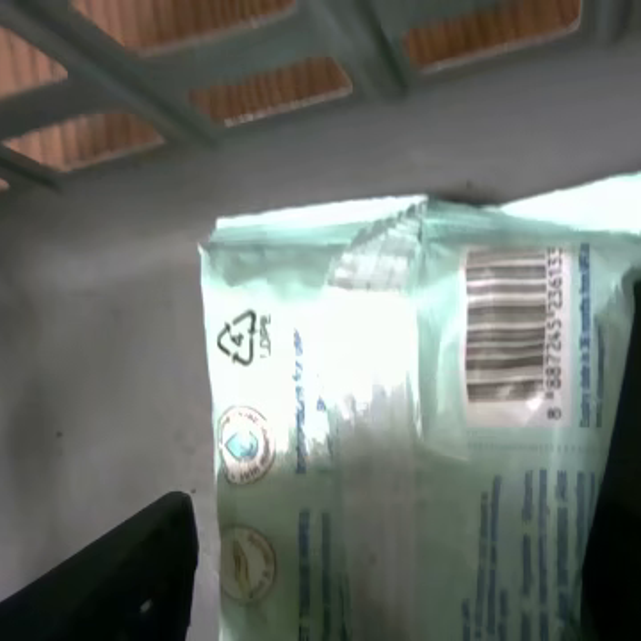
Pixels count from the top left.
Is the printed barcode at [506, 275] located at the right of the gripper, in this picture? Yes
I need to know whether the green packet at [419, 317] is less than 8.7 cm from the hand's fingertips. Yes
